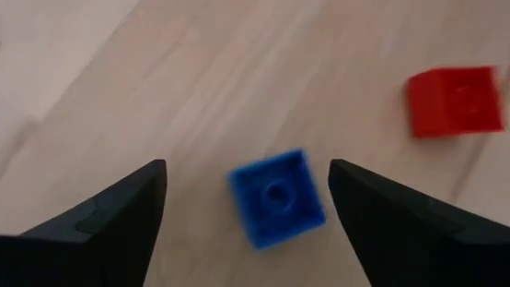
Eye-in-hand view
To point the jaws dead-on at the red block at (453, 97), how much should they move horizontally and vertically in the gripper's own frame (centimeters)? Reply in plain English. Shift it 10.3 cm right and 1.9 cm up.
To point the jaws dead-on at the small blue block at (273, 188), how much should they move horizontally and vertically in the gripper's own frame (centimeters)? Reply in plain English. Shift it 1.5 cm right and 1.8 cm down.
Along the approach axis only, how far from the fingertips to the red block at (453, 97) (centimeters)? Reply in plain English. 4.1 cm.
would 4 cm of forward travel leave the gripper short of the small blue block at (273, 188)
Write 1 for yes and 0 for no. 0
